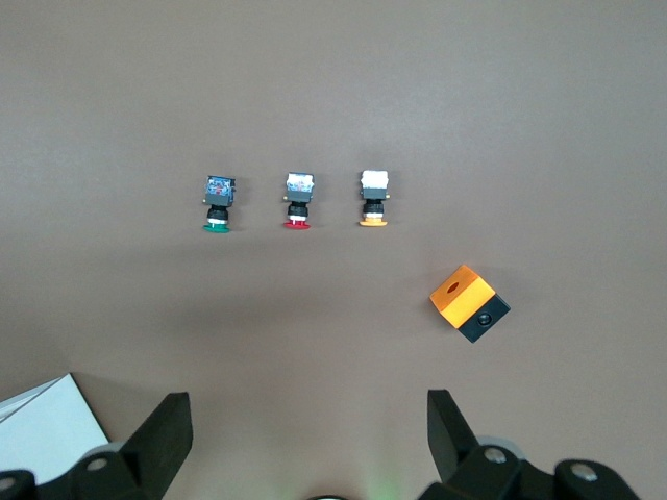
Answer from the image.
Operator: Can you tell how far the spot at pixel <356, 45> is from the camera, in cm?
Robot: 54.2
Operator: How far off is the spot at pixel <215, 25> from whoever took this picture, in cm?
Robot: 54.1
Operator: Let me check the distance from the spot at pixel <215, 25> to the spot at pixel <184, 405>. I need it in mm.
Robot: 541
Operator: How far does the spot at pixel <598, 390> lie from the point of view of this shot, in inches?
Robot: 25.1
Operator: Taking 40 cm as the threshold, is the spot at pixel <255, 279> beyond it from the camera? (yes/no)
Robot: yes
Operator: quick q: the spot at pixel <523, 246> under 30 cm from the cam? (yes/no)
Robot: no
